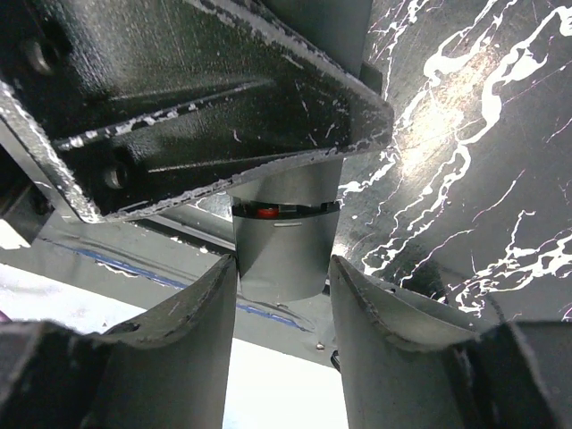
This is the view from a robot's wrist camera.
Q: Measured from the camera, is pixel (362, 206) farther than pixel (58, 169)?
A: Yes.
Q: Does pixel (285, 243) or pixel (161, 79) sit farther from the camera?
A: pixel (285, 243)
Q: what is the distance from camera to pixel (79, 324) minus the distance to pixel (412, 126)
Answer in cm. Number only.
A: 18.0
